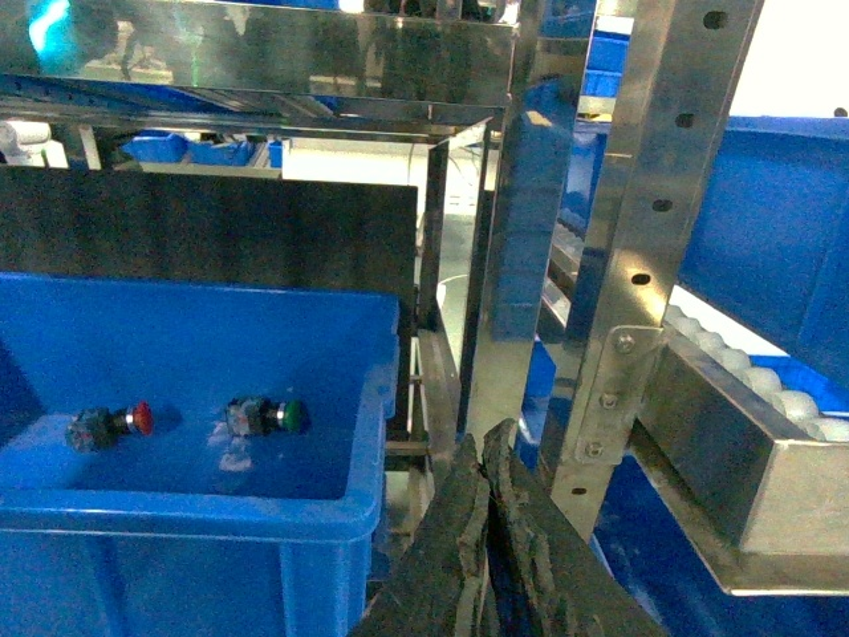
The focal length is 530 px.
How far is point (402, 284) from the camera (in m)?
0.59
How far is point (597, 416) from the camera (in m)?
0.41
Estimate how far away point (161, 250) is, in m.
0.57
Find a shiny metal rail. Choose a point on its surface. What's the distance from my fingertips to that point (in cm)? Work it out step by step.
Where the fingertips would meet: pixel (480, 444), depth ≈ 10.1 cm
Shiny metal rail: pixel (687, 45), depth ≈ 28.6 cm
Ahead = object depth − fingertip depth = 28.6 − 10.1 = 18.5 cm
Right of the fingertips ≈ 12.8 cm
Down from the fingertips ≈ -17.3 cm
Straight-line distance = √(ahead² + right² + down²) = √(18.5² + 12.8² + (-17.3)²) = 28.4 cm
